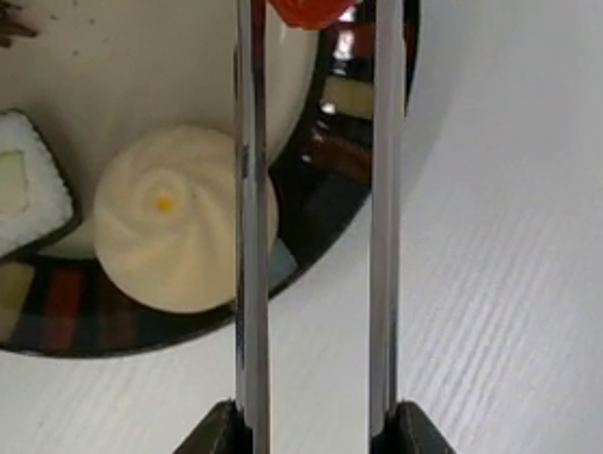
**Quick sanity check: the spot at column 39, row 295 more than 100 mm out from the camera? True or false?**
True.

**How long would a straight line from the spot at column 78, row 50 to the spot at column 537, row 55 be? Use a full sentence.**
Between the spot at column 78, row 50 and the spot at column 537, row 55, the distance is 158 mm.

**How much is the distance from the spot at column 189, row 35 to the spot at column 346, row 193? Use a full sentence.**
The estimated distance from the spot at column 346, row 193 to the spot at column 189, row 35 is 75 mm.

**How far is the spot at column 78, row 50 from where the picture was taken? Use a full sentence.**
The camera sees the spot at column 78, row 50 at a depth of 292 mm.

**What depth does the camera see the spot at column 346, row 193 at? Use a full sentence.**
The z-distance from the camera to the spot at column 346, row 193 is 280 mm.

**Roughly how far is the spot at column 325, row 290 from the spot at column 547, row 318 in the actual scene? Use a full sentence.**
The vector from the spot at column 325, row 290 to the spot at column 547, row 318 has a length of 83 mm.

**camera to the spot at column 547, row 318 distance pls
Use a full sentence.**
The distance from the camera to the spot at column 547, row 318 is 309 mm.

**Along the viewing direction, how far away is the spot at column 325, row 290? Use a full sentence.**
The camera is separated from the spot at column 325, row 290 by 307 mm.

